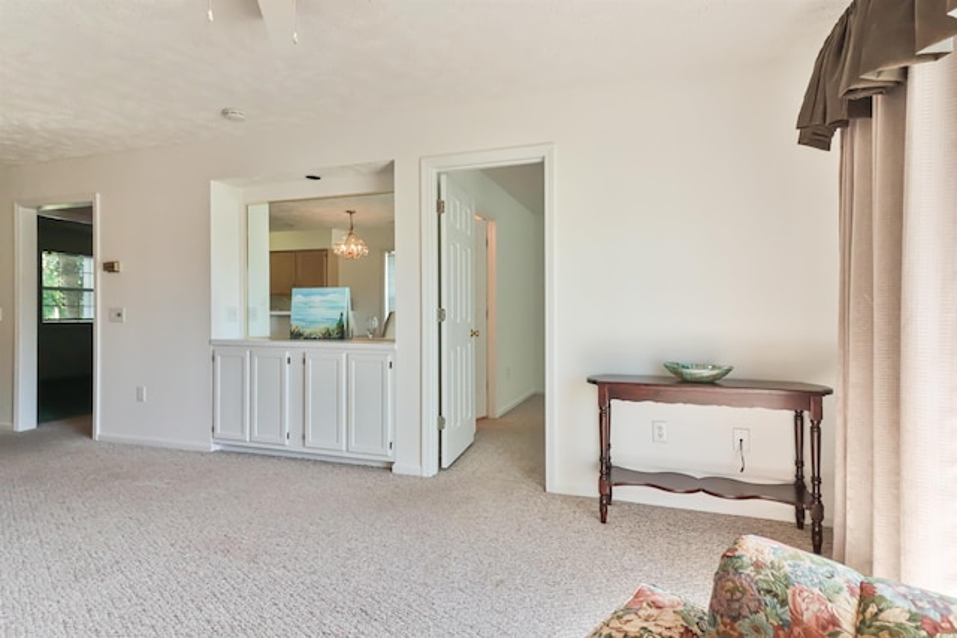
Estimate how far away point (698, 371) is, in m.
2.436
